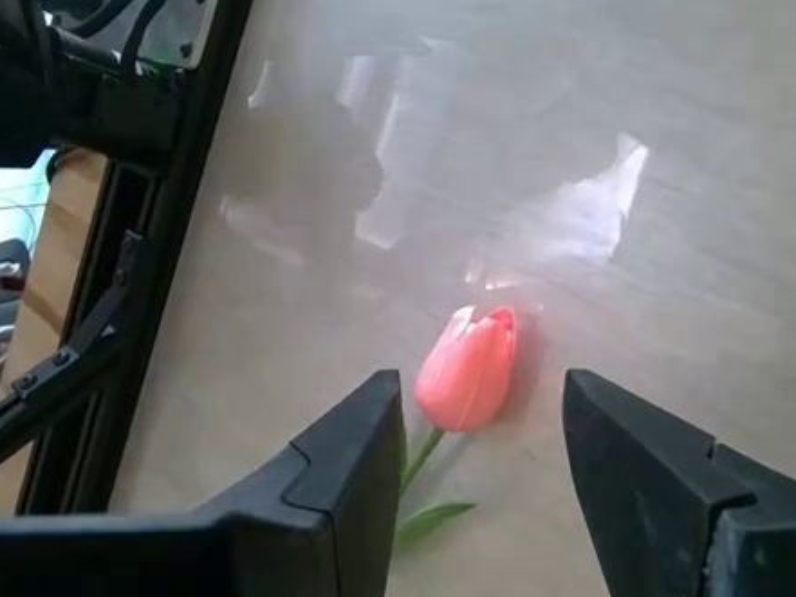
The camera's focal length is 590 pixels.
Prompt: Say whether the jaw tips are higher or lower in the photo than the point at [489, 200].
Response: lower

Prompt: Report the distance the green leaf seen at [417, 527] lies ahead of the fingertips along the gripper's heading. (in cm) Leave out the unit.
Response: 9.5

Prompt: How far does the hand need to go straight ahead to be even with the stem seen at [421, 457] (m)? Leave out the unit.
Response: 0.105

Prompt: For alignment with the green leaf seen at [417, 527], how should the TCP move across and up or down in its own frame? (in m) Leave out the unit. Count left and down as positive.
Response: +0.020, +0.118

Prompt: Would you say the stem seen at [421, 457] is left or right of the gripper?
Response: left

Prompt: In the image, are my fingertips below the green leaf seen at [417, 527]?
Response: no

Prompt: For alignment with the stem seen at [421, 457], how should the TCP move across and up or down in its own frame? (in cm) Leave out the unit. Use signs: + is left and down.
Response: +1.8, +9.1

